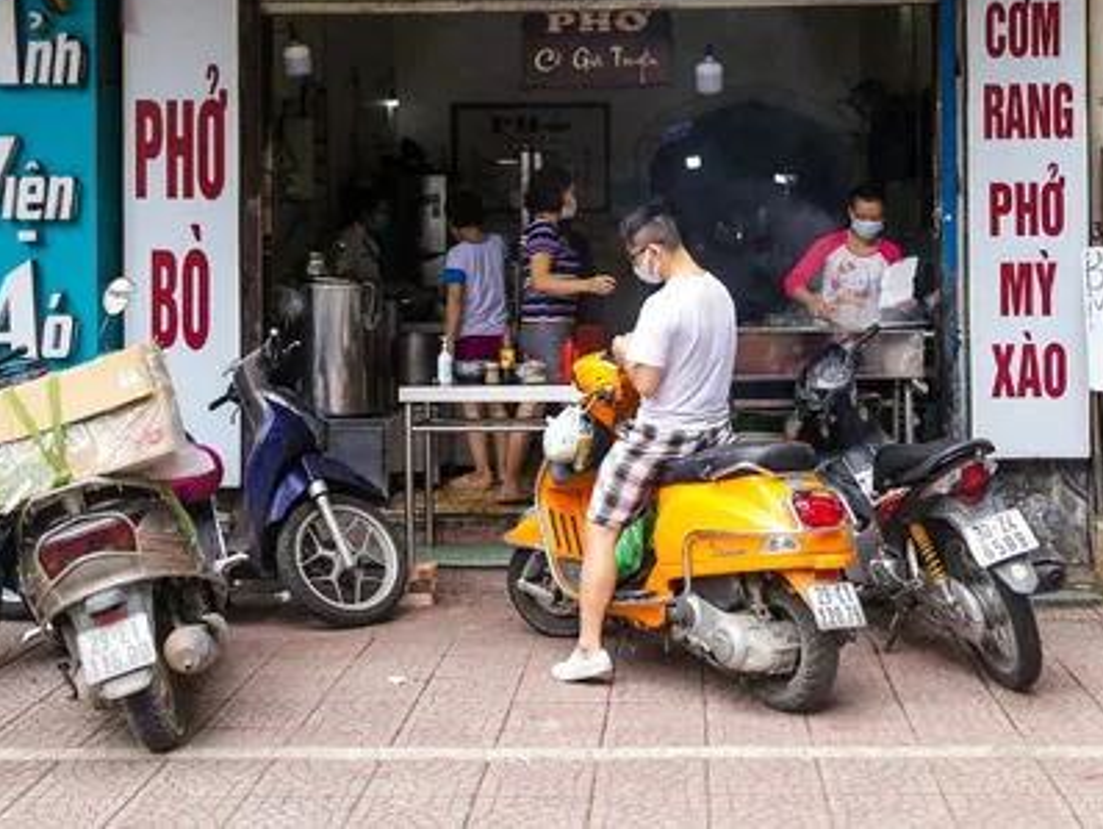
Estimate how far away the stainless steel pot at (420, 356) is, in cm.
912.5
